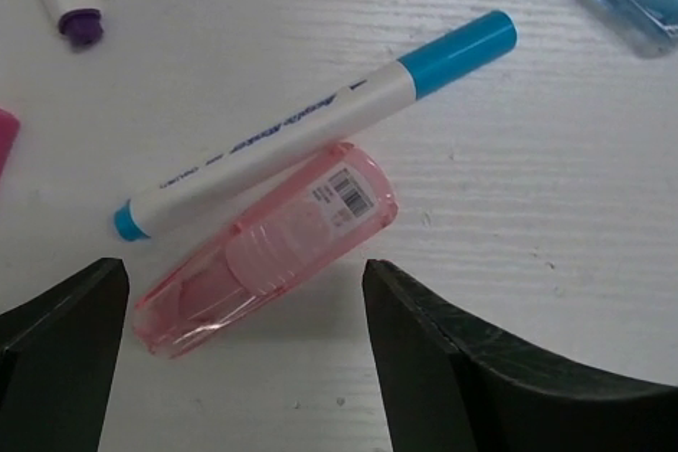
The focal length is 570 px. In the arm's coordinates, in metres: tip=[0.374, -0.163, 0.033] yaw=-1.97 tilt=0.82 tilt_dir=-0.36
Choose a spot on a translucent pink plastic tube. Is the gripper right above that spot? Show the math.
Translucent pink plastic tube: at (336, 202)
Spot straight below the gripper: (244, 266)
Offset right in the picture ≈ 0.025 m
Offset up in the picture ≈ 0.018 m
Picture right, in the arm's axes = (cos(yaw), sin(yaw)) = (cos(-1.97), sin(-1.97)) = (-0.389, -0.921)
Picture up, in the arm's axes = (-sin(yaw), cos(yaw)) = (0.921, -0.389)
Move = offset right × picture right + offset up × picture up = 0.025 × (-0.389, -0.921) + 0.018 × (0.921, -0.389) = (0.007, -0.030) m
Target = tip + move = (0.374, -0.163) + (0.007, -0.030) = (0.381, -0.193) m
Distance to move = √(0.007² + (-0.030)²) = 0.031 m
Lined up (within 0.02 m)? 0.031 ≥ 0.02, so no
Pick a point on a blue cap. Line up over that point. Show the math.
Blue cap: at (477, 43)
Spot straight below the gripper: (244, 266)
Offset right in the picture ≈ 0.063 m
Offset up in the picture ≈ 0.060 m
Picture right, in the arm's axes = (cos(yaw), sin(yaw)) = (cos(-1.97), sin(-1.97)) = (-0.389, -0.921)
Picture up, in the arm's axes = (-sin(yaw), cos(yaw)) = (0.921, -0.389)
Move = offset right × picture right + offset up × picture up = 0.063 × (-0.389, -0.921) + 0.060 × (0.921, -0.389) = (0.031, -0.081) m
Target = tip + move = (0.374, -0.163) + (0.031, -0.081) = (0.405, -0.244) m
Distance to move = √(0.031² + (-0.081)²) = 0.087 m
Lined up before the move (within 0.02 m)? 0.087 ≥ 0.02, so no
